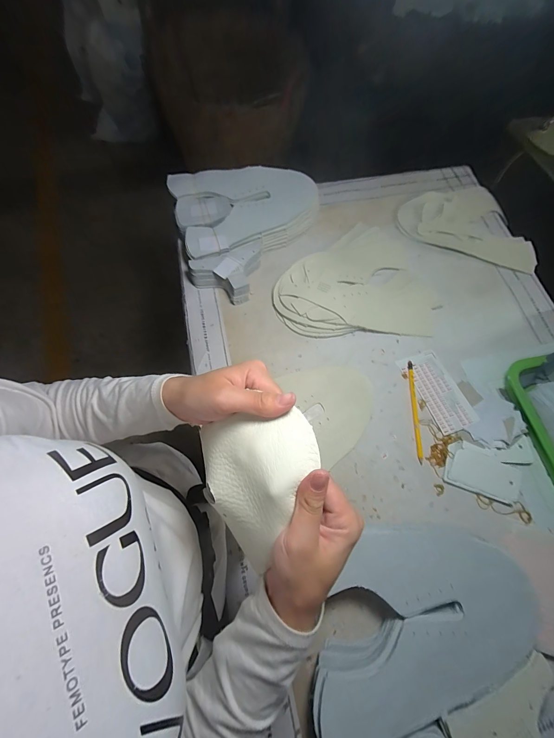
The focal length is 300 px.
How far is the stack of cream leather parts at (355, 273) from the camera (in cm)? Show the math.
Opposite edges: (272, 301), (439, 301)
Physical size across the line of sight ≈ 32.4 cm
Size in pixels = 439 − 272 = 167 px
Depth = focal length × physical size / size in pixels = 300 × 32.4 / 167 = 58.2 cm
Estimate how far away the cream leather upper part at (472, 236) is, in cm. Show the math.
Opposite edges: (396, 213), (536, 256)
Physical size across the line of sight ≈ 31.9 cm
Size in pixels = √((536 − 396)² + (256 − 213)²) = 146 px
Depth = focal length × physical size / size in pixels = 300 × 31.9 / 146 = 65.5 cm
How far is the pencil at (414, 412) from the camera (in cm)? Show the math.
Opposite edges: (409, 360), (421, 464)
Physical size across the line of sight ≈ 17.9 cm
Size in pixels = √((421 − 409)² + (464 − 360)²) = 105 px
Depth = focal length × physical size / size in pixels = 300 × 17.9 / 105 = 51.1 cm
